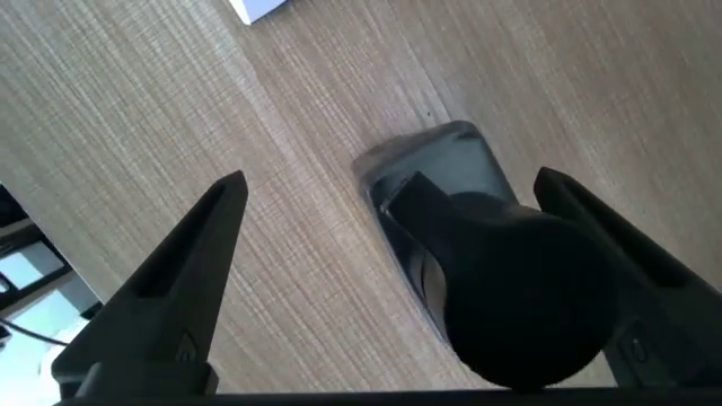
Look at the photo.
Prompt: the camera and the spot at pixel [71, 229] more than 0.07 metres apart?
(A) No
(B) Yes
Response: (B)

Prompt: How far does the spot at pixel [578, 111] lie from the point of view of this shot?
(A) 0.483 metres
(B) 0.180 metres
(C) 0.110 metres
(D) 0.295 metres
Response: (B)

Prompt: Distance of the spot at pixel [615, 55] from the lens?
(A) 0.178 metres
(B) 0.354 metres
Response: (A)

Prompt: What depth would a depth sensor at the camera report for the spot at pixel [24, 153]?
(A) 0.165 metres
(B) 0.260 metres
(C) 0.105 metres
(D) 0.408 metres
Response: (A)

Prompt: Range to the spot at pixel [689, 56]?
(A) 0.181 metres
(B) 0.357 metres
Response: (A)

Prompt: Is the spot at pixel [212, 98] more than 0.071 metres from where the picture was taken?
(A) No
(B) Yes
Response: (B)

